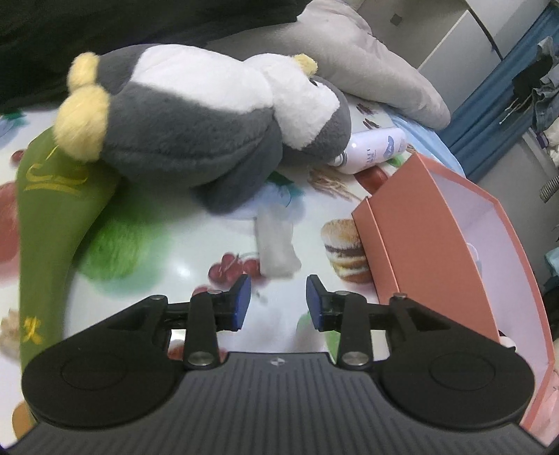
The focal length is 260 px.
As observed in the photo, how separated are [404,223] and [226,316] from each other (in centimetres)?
22.4

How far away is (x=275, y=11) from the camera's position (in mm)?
283

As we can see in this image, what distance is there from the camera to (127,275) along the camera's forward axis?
17.4cm

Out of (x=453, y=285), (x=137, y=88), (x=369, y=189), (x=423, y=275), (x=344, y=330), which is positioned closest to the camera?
(x=344, y=330)

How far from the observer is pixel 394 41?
5.013 ft

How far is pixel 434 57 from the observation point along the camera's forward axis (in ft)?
4.284

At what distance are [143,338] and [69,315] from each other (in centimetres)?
13.7

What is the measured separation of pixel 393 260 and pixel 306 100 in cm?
18.8

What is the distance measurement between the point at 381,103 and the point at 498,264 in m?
0.516

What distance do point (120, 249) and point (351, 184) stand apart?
1.017 ft

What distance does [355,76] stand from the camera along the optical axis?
0.465 meters

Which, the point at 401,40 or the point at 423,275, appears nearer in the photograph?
the point at 423,275

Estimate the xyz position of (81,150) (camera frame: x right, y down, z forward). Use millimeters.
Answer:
(-124, -44, 126)

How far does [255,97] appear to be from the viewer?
0.690 ft

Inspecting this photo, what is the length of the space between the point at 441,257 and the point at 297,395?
21.6 centimetres

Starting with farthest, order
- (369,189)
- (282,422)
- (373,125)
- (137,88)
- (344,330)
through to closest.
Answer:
(373,125)
(369,189)
(137,88)
(344,330)
(282,422)

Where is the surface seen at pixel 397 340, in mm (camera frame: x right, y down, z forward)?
(40, 41, 76)

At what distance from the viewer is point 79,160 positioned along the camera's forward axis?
0.475 ft

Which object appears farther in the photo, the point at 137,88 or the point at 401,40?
the point at 401,40

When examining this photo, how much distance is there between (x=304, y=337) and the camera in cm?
21.2

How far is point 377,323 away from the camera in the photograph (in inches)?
3.69

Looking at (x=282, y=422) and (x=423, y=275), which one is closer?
(x=282, y=422)

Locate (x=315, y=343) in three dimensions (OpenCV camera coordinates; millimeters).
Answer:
(32, 108, 212)
